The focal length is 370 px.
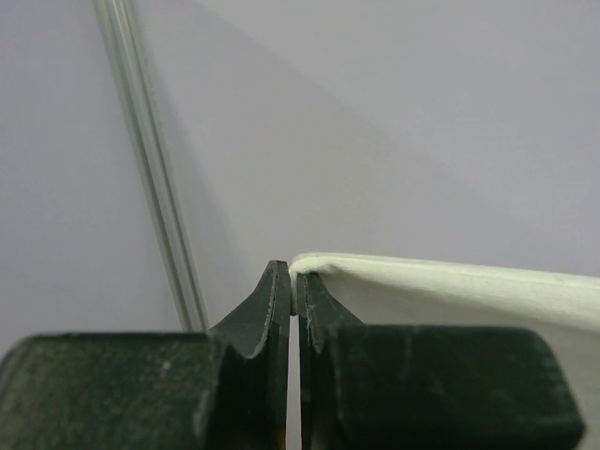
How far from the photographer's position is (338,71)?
0.377 metres

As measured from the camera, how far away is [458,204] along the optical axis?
15.01 inches

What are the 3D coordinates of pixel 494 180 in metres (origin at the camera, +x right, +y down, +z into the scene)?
(0.192, -0.046, 0.362)

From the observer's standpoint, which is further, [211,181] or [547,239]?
[211,181]

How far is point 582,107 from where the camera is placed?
0.318 meters

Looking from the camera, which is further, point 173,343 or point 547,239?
point 547,239

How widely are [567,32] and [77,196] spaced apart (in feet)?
1.641

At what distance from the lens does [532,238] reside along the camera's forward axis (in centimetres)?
36.8

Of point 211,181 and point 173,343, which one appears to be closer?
point 173,343

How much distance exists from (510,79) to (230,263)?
387 millimetres

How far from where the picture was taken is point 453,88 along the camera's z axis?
347 mm

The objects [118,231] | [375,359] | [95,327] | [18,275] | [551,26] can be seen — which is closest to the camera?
[375,359]

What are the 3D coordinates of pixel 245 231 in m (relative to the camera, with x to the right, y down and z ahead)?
(-0.073, 0.005, 0.484)

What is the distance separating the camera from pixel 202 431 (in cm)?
3.0

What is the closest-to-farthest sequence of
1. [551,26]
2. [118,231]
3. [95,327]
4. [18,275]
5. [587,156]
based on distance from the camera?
[551,26], [587,156], [18,275], [95,327], [118,231]

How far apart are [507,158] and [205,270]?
0.402 metres

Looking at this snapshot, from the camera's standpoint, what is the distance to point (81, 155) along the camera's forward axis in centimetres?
41.1

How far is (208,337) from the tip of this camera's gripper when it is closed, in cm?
11.5

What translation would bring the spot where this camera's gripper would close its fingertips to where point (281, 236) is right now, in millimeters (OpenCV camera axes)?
(-21, -6, 319)

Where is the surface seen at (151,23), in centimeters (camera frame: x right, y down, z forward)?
(-17.7, -24.0, 43.1)

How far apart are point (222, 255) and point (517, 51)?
40.4 centimetres

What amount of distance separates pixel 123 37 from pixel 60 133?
0.448ft

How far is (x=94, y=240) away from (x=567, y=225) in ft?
1.653

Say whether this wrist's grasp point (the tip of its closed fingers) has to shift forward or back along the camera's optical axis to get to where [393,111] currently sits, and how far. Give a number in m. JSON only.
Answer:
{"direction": "forward", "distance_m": 0.223}

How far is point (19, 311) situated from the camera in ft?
1.167

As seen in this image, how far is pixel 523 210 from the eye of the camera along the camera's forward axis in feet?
1.188

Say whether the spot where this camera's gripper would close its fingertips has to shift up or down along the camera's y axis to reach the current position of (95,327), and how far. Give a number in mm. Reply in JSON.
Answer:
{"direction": "down", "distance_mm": 97}
